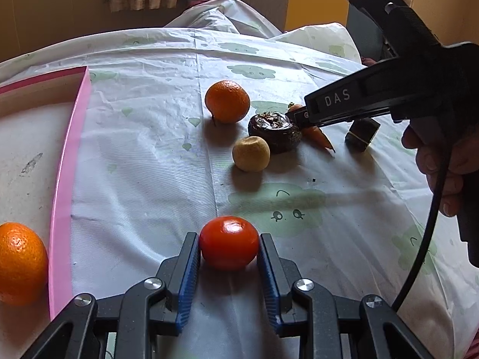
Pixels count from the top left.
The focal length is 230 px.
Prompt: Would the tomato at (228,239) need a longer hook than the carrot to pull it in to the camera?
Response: no

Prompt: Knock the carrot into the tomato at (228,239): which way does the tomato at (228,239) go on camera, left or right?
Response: left

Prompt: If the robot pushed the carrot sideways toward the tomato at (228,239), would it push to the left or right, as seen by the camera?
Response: left

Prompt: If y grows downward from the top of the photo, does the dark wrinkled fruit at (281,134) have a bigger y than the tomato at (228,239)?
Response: no

